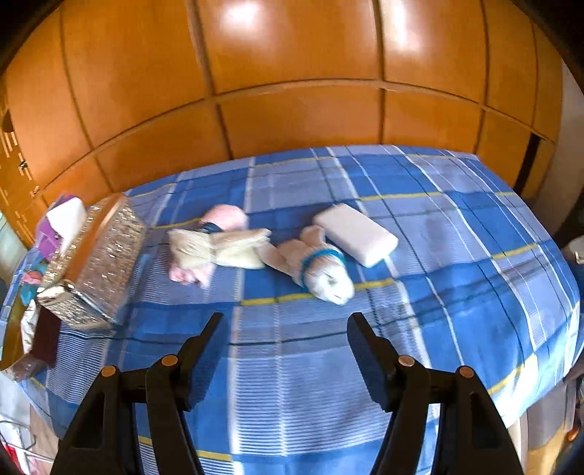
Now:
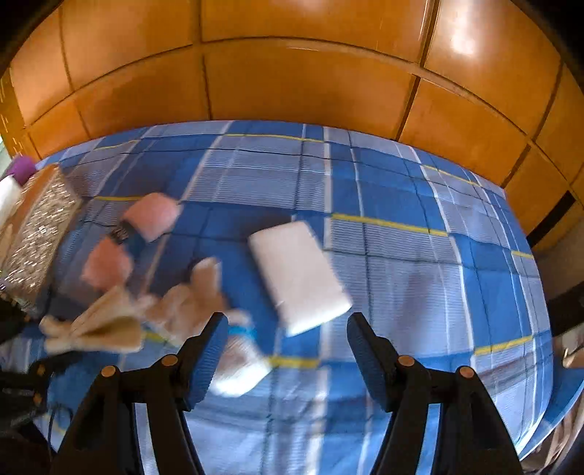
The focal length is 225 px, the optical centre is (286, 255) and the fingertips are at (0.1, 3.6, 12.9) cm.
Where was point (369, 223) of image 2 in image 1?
[385, 198]
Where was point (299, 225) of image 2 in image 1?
[345, 205]
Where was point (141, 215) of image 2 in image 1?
[218, 217]
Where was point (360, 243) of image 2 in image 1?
[385, 210]
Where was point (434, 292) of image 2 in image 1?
[446, 227]
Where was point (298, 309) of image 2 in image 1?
[367, 248]
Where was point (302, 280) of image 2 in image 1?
[362, 232]
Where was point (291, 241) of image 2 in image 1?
[344, 213]
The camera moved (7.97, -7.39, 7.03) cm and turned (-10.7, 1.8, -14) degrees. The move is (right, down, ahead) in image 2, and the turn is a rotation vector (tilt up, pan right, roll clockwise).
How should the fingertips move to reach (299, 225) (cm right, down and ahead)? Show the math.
In image 1: (345, 205)
Lens distortion: small
With the camera's turn undone = (345, 205) rotated by (10.7, -1.8, 14) degrees = (357, 176)
Parallax in x = 357 - 299 = 58 px
Pixels from centre = 357 - 286 = 71 px
Depth = (focal length · move right - pixels from centre · move ahead) / parallax = (225 · 7.97 - 71 · 7.03) / 58 = (1793.25 - 499.13) / 58 = 1294.12 / 58 = 22.3 cm
Right of the camera = (x - centre x) · depth / focal length = (299 - 286) · 22.3 / 225 = 1.3 cm
Down from the camera = (y - centre y) · depth / focal length = (225 - 255) · 22.3 / 225 = -3.0 cm
From the fingertips = (right, down, depth) - fingertips = (1.3, -3.0, 22.3) - (0.1, 3.6, 12.9) = (1.2, -6.6, 9.4) cm
Between the fingers? no
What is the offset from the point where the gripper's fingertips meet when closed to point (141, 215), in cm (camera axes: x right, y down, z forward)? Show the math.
In image 1: (218, 217)
Lens distortion: too large to triangulate
Estimated depth ≈ 18.8 cm
Right of the camera ≈ -14.6 cm
Down from the camera ≈ -4.0 cm
From the fingertips = (right, down, depth) - fingertips = (-14.6, -4.0, 18.8) - (0.1, 3.6, 12.9) = (-14.7, -7.6, 5.9) cm
Between the fingers? no
